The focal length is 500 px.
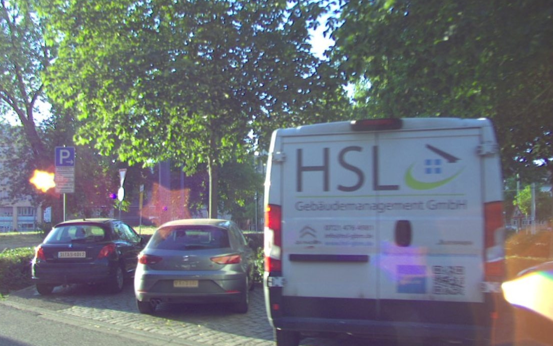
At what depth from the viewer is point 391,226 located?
14.4 ft

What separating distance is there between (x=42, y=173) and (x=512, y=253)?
1393 inches

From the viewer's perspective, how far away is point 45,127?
33.6m

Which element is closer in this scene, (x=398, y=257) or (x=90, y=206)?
(x=398, y=257)

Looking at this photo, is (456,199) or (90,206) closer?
(456,199)

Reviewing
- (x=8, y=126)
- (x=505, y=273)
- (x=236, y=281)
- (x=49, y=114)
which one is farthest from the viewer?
(x=49, y=114)

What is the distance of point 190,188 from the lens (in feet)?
131

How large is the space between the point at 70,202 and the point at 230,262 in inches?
1480

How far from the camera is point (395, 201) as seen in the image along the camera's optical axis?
4410 mm

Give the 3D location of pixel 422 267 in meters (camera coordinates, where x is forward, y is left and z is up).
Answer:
(4.30, -1.21, -0.78)

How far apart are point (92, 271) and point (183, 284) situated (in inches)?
115

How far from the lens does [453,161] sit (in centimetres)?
439

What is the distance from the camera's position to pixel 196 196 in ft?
132

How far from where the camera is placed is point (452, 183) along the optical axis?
4373 millimetres

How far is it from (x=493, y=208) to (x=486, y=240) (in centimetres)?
26

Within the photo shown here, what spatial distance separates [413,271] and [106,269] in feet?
21.0

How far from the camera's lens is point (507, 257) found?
4252mm

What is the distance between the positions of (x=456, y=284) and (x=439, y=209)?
617mm

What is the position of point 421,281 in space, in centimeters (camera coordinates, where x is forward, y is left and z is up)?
(429, -121, -88)

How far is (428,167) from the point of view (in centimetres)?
442

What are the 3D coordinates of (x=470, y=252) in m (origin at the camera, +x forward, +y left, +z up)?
(4.28, -1.58, -0.65)

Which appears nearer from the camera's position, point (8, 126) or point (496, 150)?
point (496, 150)

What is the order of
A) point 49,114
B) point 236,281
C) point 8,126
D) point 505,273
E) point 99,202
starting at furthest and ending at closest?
point 99,202 > point 49,114 > point 8,126 > point 236,281 > point 505,273
